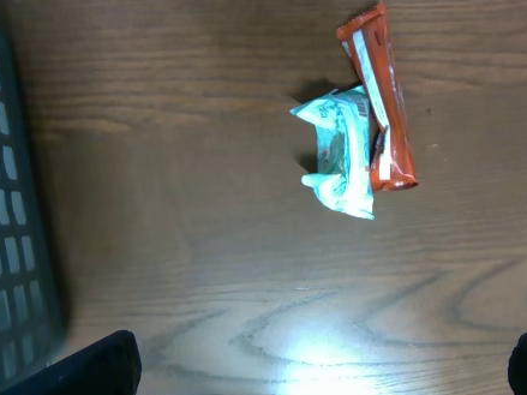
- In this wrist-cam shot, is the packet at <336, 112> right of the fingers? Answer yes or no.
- yes
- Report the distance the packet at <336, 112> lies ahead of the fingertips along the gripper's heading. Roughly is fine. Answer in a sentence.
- That'd be 11in.
